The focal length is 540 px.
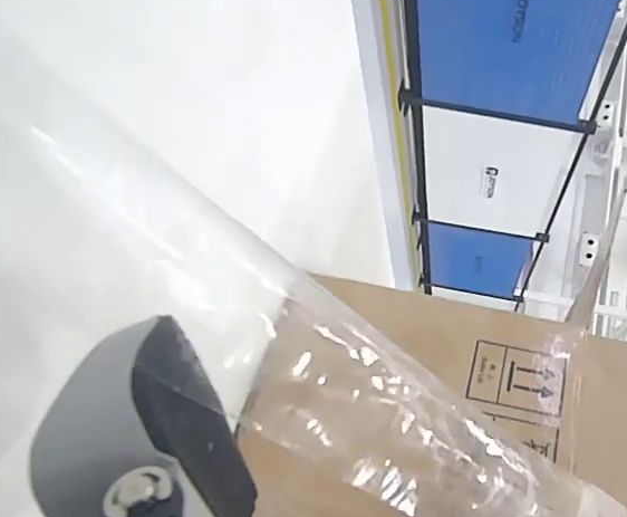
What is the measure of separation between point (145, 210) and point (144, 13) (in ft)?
0.175

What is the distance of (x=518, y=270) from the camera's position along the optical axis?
15.518 ft

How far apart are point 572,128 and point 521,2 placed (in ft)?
2.918

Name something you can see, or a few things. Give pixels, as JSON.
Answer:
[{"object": "clear plastic strip", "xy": [395, 434]}]

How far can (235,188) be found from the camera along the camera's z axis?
234 mm

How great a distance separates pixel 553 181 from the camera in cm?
344.5

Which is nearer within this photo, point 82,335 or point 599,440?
point 82,335

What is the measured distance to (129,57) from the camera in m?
0.166

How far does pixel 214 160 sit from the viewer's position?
21.5cm

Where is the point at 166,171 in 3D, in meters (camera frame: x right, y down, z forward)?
(-0.045, -0.027, 0.187)

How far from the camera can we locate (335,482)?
9.42 inches

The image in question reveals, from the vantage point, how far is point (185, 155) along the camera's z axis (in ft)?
0.651

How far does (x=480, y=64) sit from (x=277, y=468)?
2.920 meters

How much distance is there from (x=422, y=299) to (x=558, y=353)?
0.077 metres

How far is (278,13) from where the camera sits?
24.2 centimetres

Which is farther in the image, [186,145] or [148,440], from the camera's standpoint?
[186,145]

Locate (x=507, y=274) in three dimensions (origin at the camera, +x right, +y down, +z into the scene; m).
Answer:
(1.816, 0.123, 4.882)

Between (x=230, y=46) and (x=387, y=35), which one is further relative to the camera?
(x=387, y=35)
